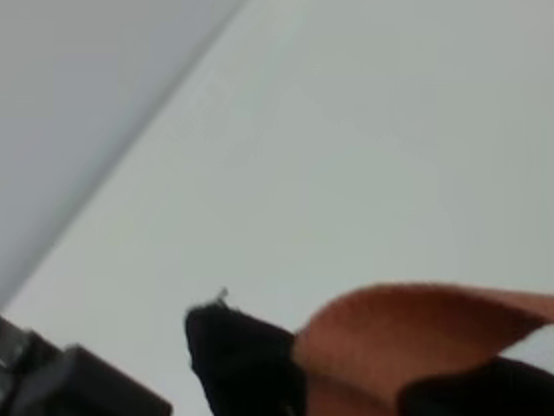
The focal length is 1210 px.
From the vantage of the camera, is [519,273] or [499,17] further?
[499,17]

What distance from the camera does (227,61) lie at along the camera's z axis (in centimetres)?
77.9

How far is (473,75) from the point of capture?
2.009ft

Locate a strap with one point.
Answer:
[513,337]

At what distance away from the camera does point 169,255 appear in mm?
685

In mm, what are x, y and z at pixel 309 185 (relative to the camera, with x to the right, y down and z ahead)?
(17, -12, 642)

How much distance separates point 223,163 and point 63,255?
4.90 inches

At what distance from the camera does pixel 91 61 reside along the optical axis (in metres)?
0.766

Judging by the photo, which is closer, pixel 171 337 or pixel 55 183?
pixel 171 337

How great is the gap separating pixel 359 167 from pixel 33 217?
247 mm

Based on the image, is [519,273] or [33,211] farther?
[33,211]

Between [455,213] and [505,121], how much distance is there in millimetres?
54

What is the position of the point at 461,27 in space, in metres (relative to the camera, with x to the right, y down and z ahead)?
(0.098, -0.097, 0.644)

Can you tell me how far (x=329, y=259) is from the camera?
594 mm

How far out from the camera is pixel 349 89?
67.3cm

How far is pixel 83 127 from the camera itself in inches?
30.46

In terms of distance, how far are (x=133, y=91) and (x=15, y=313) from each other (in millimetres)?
160

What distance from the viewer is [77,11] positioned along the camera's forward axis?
2.464 feet
